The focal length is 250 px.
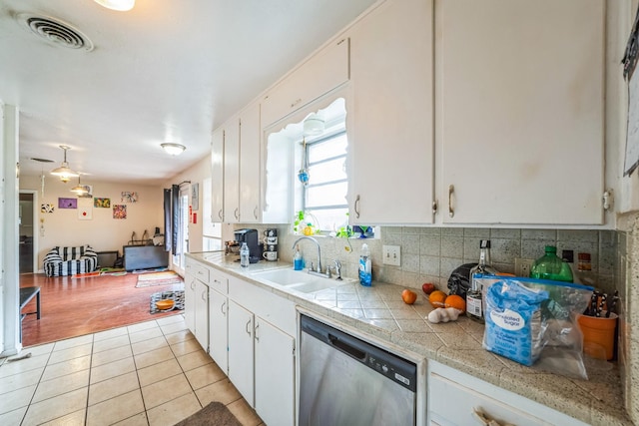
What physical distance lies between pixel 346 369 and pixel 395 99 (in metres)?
1.19

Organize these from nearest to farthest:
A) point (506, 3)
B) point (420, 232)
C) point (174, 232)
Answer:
point (506, 3) → point (420, 232) → point (174, 232)

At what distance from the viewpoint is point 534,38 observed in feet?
2.63

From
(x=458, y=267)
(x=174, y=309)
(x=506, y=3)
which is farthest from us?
(x=174, y=309)

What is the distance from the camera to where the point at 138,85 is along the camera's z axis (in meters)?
2.00

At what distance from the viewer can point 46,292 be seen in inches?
173

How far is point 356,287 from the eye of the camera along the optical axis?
145cm

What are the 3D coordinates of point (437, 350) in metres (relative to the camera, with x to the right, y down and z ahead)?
(0.36, 0.42, 0.77)

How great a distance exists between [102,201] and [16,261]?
5467 millimetres

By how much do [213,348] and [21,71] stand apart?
2525 millimetres

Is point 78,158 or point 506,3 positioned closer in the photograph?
point 506,3

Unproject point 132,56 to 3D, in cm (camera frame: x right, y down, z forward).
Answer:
(-121, -101, 165)

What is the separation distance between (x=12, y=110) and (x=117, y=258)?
5.52 meters

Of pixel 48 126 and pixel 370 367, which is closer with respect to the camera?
pixel 370 367

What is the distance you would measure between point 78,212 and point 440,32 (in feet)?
28.5

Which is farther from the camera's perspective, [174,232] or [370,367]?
[174,232]

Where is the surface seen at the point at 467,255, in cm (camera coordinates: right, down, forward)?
(71, 20, 121)

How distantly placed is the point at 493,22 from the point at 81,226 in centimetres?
886

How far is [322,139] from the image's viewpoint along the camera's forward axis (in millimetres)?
2252

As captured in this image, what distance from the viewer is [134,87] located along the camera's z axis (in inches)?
79.9

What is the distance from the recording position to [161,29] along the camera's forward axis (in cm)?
142

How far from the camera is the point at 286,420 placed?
4.49 feet

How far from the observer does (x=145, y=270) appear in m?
6.30
